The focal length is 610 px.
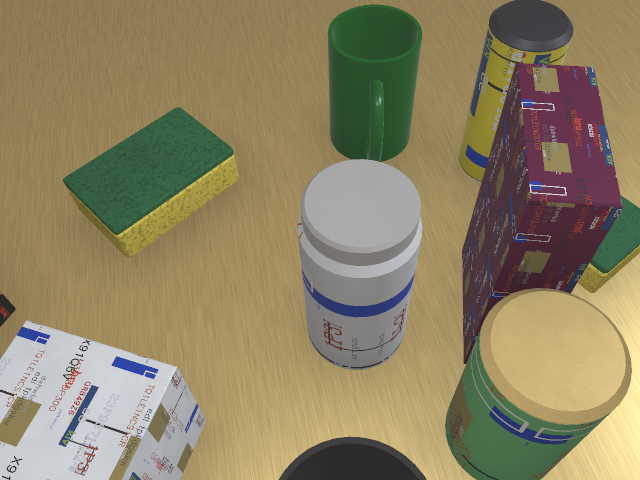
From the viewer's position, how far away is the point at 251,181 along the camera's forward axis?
1.613 feet

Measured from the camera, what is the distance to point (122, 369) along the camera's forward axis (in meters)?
0.311

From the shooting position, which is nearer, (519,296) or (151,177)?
(519,296)

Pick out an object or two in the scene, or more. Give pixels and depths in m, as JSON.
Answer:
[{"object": "mug", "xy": [373, 80], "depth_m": 0.428}, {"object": "jar", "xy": [358, 260], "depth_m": 0.289}]

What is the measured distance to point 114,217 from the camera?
16.86 inches

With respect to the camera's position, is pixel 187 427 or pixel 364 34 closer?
pixel 187 427

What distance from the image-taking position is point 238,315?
42.1 cm

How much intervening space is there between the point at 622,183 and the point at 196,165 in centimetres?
33.3

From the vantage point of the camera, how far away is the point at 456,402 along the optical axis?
0.331m

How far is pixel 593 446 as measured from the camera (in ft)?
1.189

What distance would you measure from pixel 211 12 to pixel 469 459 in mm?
500

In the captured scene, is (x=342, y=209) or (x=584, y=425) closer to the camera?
(x=584, y=425)

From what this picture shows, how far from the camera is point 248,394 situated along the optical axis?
38.8 centimetres

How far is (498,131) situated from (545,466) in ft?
0.589

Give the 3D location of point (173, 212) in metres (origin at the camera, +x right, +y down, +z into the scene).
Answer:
(-0.110, -0.021, 0.455)

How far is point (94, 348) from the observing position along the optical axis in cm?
31.8

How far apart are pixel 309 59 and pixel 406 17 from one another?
15.0 centimetres

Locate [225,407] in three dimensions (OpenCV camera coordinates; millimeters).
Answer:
(-60, 106, 383)
